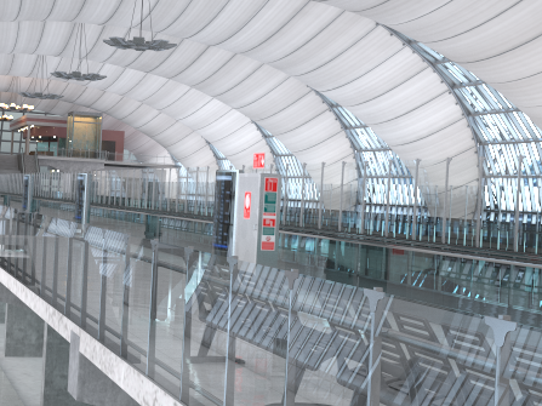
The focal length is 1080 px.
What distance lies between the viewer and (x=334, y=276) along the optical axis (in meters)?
16.7

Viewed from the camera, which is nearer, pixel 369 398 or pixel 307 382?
pixel 369 398

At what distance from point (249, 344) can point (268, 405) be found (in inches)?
17.7

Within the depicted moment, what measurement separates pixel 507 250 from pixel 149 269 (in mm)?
7873

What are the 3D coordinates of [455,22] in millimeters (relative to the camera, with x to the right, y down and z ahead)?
(8642, -8512, 51273)

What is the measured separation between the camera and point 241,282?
246 inches

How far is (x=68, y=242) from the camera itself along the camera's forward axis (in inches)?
469

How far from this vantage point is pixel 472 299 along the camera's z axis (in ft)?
42.3

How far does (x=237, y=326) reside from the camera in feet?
20.7

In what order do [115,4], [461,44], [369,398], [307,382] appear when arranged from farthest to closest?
1. [115,4]
2. [461,44]
3. [307,382]
4. [369,398]

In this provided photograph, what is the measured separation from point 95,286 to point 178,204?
20718 millimetres

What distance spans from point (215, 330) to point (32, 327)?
3512cm

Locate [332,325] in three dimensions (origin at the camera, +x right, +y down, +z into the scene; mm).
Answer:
(283, 567, 5015)

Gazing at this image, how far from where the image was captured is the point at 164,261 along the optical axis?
7933mm

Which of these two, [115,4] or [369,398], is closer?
[369,398]

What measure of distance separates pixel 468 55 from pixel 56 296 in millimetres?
44062

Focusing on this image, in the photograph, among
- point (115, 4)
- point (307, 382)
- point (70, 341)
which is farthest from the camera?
point (115, 4)

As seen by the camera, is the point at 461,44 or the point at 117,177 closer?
the point at 117,177

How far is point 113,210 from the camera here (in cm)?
3227

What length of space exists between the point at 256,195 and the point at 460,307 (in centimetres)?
431

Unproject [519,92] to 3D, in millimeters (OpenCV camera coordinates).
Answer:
(12510, -5580, 55266)

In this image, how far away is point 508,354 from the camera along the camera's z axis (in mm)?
3655

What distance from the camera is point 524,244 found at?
14638 mm
